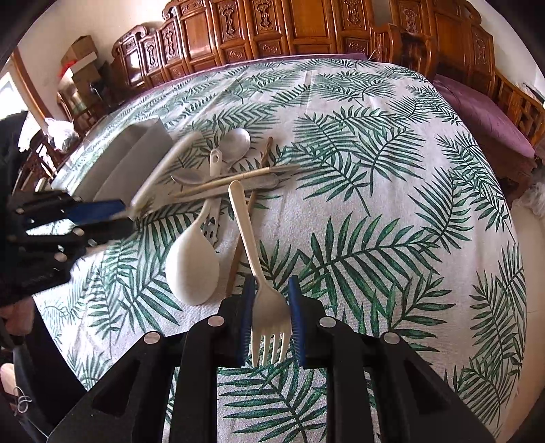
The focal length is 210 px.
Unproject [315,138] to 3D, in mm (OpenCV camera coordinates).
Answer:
(54, -111, 235)

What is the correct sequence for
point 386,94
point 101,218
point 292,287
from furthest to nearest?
point 386,94 → point 101,218 → point 292,287

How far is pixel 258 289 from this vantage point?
12.3cm

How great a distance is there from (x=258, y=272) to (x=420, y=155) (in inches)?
9.13

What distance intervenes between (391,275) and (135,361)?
0.543 feet

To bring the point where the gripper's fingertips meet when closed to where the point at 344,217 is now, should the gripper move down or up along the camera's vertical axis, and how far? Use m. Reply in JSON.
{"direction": "up", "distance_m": 0.048}

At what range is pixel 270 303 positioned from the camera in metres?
0.120

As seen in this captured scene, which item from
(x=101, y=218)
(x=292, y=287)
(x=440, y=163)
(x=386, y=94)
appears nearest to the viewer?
(x=292, y=287)

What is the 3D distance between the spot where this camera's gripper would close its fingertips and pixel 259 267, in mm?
16

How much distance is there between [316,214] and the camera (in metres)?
0.180

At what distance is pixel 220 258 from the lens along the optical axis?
6.94 inches

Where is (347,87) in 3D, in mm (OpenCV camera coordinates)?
(142, -267, 308)

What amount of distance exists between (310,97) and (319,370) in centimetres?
36.5

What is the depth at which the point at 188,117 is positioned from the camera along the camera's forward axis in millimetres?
350

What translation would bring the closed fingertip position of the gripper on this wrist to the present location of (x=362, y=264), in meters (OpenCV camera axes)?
(0.070, -0.010, 0.020)

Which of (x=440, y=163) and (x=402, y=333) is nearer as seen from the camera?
(x=402, y=333)

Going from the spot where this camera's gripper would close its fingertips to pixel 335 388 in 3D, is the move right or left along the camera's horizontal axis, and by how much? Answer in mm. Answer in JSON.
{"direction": "right", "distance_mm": 18}

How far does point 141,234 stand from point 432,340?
30.2 centimetres

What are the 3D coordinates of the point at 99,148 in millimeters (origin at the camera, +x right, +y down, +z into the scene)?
(-524, -250, 444)

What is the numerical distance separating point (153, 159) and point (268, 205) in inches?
8.16

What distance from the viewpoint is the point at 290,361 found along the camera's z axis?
124 millimetres

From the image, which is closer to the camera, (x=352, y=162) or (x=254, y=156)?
(x=352, y=162)

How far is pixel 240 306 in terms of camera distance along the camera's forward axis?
90mm

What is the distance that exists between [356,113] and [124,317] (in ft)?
1.269

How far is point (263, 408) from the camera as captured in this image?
4.24 inches

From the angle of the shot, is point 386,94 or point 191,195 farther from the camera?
point 386,94

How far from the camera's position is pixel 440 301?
0.388ft
